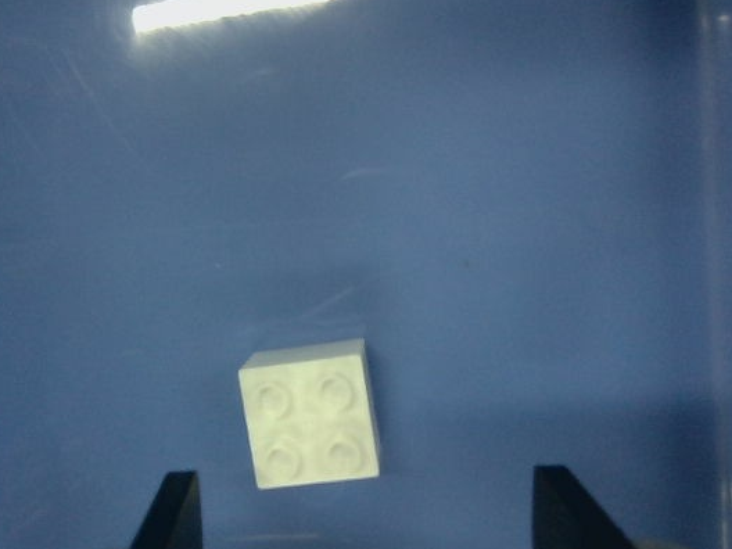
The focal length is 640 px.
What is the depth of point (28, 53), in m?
0.180
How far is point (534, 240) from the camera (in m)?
0.169
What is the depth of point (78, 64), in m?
0.178
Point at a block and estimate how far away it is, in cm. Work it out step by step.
Pixel: (305, 394)
Edge pixels: (247, 423), (371, 407)
Size in pixels = √((371 − 247)² + (423 − 407)²) = 125 px
True size ≈ 3.1 cm
Depth = focal length × true size ÷ size in pixels = 640 × 3.1 ÷ 125 = 15.9 cm
